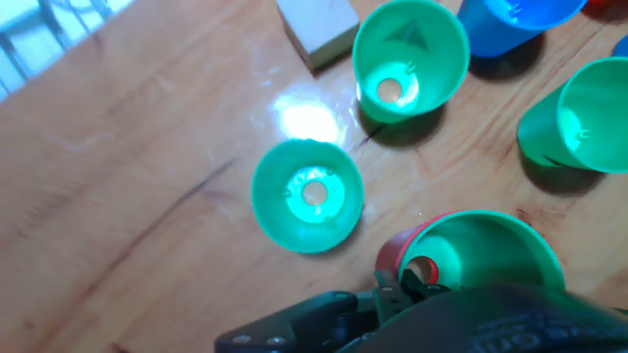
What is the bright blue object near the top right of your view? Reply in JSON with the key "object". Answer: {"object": "cup"}
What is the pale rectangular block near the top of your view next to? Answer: It is next to a green cup.
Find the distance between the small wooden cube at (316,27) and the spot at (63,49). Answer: 23.6 centimeters
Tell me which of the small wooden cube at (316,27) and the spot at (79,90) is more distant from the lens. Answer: The spot at (79,90)
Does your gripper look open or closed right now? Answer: It looks closed, or nearly so, around the edge of a cup.
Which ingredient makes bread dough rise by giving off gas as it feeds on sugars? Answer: Yeast
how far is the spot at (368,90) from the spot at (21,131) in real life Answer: 31.1 centimeters
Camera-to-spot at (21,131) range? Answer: 39.8 centimeters
